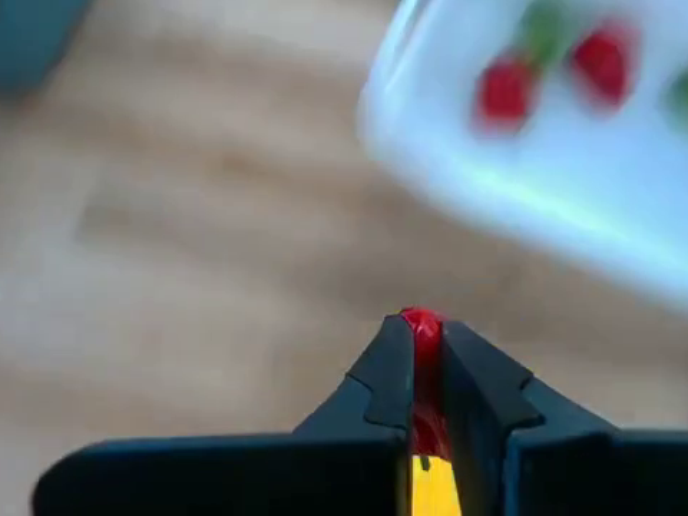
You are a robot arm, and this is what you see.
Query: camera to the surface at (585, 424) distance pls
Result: ~2.3 inches
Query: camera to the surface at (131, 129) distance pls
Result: ~9.4 inches
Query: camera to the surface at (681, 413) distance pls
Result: ~8.3 inches
